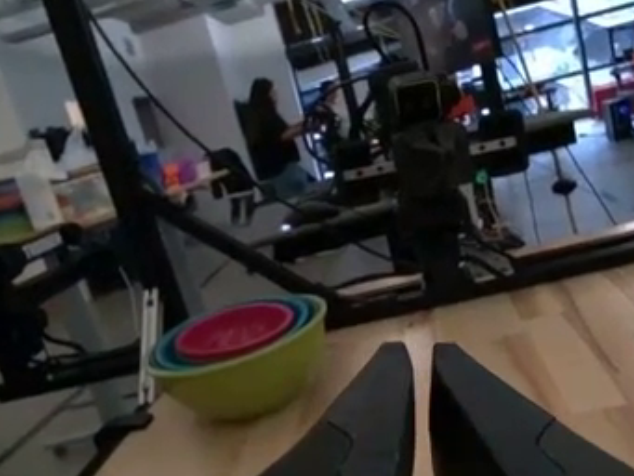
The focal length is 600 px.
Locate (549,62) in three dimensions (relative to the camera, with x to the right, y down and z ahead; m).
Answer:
(1.881, -1.416, 4.796)

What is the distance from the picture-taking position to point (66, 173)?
259.2 cm

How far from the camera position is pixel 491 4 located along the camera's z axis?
115.9 centimetres

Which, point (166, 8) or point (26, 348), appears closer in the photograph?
point (26, 348)

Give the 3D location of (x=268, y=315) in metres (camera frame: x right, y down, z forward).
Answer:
(-0.049, 0.082, 0.637)

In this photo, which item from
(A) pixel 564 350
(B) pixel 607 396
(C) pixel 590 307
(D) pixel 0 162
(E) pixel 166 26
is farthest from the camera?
(E) pixel 166 26

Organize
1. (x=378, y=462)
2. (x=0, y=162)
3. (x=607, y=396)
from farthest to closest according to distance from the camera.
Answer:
(x=0, y=162) > (x=607, y=396) > (x=378, y=462)

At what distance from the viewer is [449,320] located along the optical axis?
0.701m

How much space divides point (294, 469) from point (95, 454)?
62.7 centimetres

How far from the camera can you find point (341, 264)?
3.768 ft

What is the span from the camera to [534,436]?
0.068 m

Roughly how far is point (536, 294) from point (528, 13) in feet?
15.382

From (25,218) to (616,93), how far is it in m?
4.391

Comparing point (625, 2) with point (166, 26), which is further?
point (166, 26)

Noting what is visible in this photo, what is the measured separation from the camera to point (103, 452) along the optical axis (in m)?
0.617

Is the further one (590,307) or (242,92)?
(242,92)

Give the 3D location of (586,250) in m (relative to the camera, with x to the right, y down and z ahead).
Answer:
(0.359, 0.016, 0.777)

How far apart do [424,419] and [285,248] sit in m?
1.112

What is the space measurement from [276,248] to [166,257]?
0.414 m

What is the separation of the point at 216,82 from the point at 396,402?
17.647 ft

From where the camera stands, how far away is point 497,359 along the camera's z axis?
0.566 m

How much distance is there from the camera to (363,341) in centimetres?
71.2

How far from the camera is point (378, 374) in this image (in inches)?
3.51
